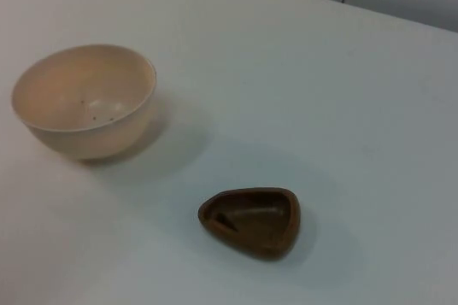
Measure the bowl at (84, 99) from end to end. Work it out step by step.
Real size ≈ 13.7 cm
Edge pixels: (12, 102), (149, 102)
Apparent size = 149 − 12 = 137 px
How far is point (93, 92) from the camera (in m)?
0.604
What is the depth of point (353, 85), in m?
0.632
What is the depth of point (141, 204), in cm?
51.9
